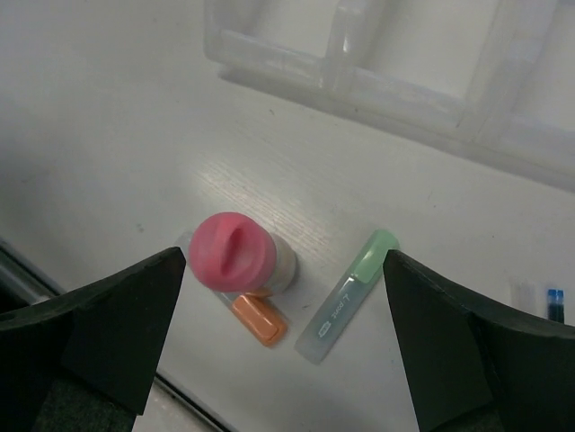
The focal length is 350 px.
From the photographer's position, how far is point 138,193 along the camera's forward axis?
326 mm

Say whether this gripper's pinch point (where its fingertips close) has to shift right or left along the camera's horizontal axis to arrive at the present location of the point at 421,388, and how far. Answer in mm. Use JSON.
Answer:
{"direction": "right", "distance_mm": 44}

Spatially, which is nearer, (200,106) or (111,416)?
(111,416)

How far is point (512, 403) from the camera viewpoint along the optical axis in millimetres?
64

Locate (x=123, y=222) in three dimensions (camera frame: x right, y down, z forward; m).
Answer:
(-0.158, 0.008, 0.321)

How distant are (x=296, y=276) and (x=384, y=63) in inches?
8.28

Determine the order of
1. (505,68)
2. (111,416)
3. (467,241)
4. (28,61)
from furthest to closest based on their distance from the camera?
(28,61) → (467,241) → (505,68) → (111,416)

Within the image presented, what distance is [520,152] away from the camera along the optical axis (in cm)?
27.1

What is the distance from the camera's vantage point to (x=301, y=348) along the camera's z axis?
0.924ft

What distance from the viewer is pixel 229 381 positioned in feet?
0.926

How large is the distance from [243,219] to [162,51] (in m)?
0.267

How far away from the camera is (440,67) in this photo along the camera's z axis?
0.318 meters

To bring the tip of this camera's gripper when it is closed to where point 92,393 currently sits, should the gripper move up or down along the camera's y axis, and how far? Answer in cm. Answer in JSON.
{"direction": "down", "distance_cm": 2.5}

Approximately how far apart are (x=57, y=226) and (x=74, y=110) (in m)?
0.119

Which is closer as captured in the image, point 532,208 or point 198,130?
point 532,208

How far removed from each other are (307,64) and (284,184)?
10.1 centimetres

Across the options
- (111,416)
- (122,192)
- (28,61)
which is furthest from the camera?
(28,61)

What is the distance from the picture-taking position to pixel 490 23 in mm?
324

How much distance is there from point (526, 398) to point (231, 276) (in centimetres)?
13.6

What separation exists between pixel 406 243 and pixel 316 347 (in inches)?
4.39

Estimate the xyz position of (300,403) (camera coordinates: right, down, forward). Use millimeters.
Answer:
(4, 148, 273)

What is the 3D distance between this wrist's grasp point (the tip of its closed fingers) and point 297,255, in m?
0.150

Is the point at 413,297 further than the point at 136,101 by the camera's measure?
No

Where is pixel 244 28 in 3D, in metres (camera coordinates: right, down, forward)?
(-0.050, -0.181, 0.343)

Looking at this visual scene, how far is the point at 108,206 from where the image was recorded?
32.6cm

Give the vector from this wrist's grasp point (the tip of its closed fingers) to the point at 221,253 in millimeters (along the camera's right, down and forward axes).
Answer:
(-30, 0, 23)

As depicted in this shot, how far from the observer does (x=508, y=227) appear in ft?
0.934
